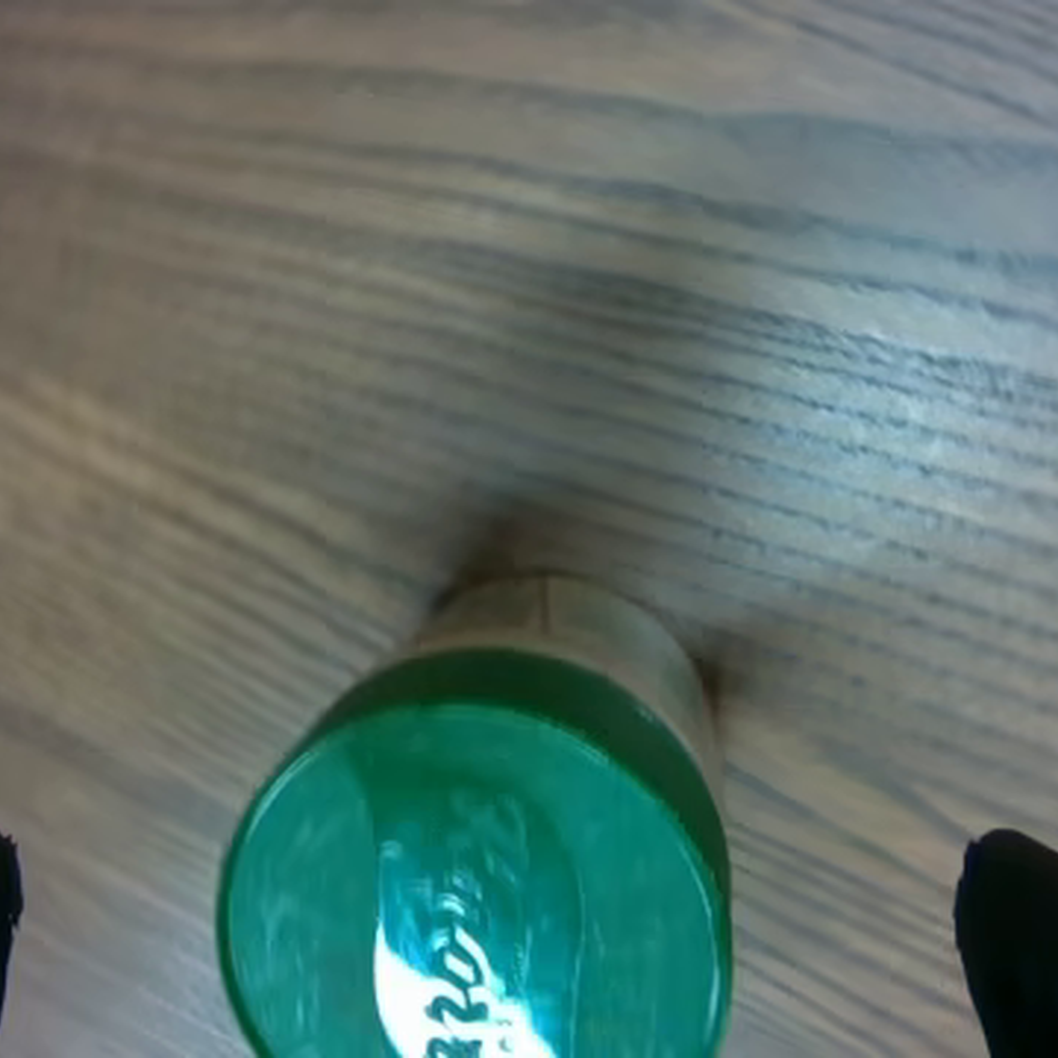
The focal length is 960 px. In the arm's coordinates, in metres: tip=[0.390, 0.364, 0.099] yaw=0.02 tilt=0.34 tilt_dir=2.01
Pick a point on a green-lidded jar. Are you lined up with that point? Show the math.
Green-lidded jar: at (471, 909)
Spot straight below the gripper: (527, 799)
Gap right in the picture: about -0.007 m
Gap up in the picture: about -0.015 m
Picture right, in the arm's axes = (cos(yaw), sin(yaw)) = (cos(0.02), sin(0.02)) = (1.000, 0.020)
Picture up, in the arm's axes = (-sin(yaw), cos(yaw)) = (-0.020, 1.000)
Move = gap right * picture right + gap up * picture up = -0.007 * (1.000, 0.020) + (-0.015) * (-0.020, 1.000) = (-0.007, -0.015) m
Target = tip + move = (0.390, 0.364) + (-0.007, -0.015) = (0.383, 0.349) m
Distance to move = sqrt((-0.007)^2 + (-0.015)^2) = 0.017 m
Lined up (within 0.02 m)? 0.017 < 0.02, so yes
